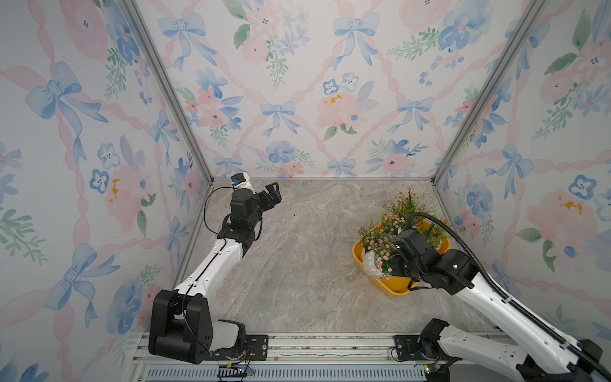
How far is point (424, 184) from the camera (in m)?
1.21
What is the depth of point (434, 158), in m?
1.18
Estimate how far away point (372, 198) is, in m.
1.15
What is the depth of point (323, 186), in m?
1.20
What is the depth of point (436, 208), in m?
1.12
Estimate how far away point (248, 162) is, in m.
1.20
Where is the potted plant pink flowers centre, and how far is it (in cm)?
(382, 230), 83.9 cm
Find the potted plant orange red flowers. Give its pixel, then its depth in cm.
(436, 236), 87.4 cm
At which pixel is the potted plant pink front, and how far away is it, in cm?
(375, 257), 72.8 cm
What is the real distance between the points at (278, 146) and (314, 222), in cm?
39.5
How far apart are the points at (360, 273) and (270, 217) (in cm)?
45.6
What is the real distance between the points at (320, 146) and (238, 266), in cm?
63.8
